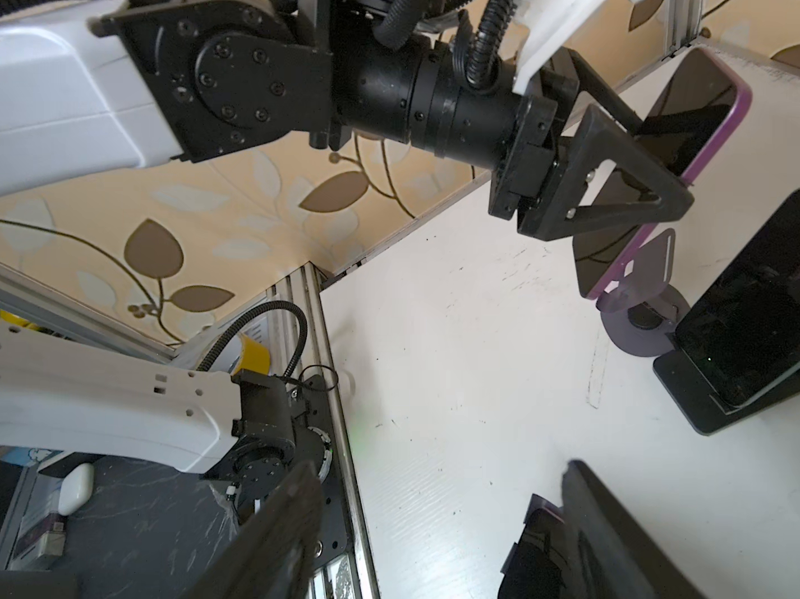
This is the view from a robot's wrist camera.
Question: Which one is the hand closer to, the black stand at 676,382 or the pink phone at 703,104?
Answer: the pink phone

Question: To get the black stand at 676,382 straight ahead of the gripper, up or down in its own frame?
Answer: down

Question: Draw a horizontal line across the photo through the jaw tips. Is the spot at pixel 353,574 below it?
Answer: yes

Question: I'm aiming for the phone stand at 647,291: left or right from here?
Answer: right

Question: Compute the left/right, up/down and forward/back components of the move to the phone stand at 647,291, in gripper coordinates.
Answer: 173 mm right, 69 mm down and 213 mm forward

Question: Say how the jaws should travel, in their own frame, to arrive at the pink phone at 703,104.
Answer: 138 mm right, 71 mm up and 153 mm forward

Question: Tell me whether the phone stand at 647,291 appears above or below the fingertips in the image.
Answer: above

